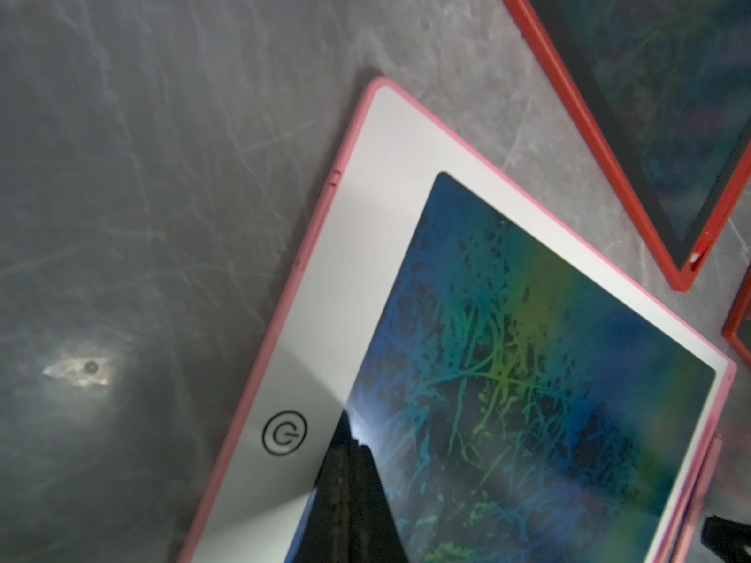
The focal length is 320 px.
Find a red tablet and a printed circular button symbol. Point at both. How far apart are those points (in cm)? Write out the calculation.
Red tablet: pixel (675, 77), depth ≈ 13.1 cm
Printed circular button symbol: pixel (287, 427), depth ≈ 8.8 cm
Offset across the image ≈ 19.2 cm
Depth offset = 13.1 - 8.8 = 4.3 cm
Distance = √(offset across the image² + depth offset²) = √(19.2² + 4.3²) = 19.7 cm
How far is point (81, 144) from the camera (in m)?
0.066
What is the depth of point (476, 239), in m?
0.104
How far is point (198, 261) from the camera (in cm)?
7.7
